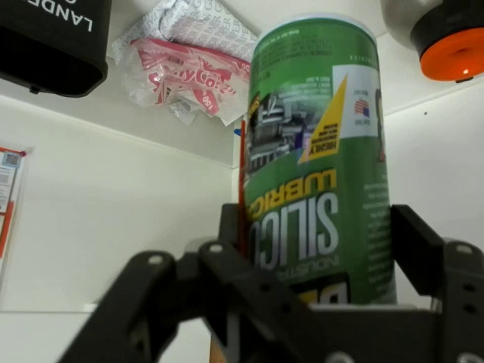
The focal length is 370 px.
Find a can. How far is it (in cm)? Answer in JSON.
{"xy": [317, 203], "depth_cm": 13.5}
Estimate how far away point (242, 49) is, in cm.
64.0
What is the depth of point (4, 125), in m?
0.59
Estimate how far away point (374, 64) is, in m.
0.17
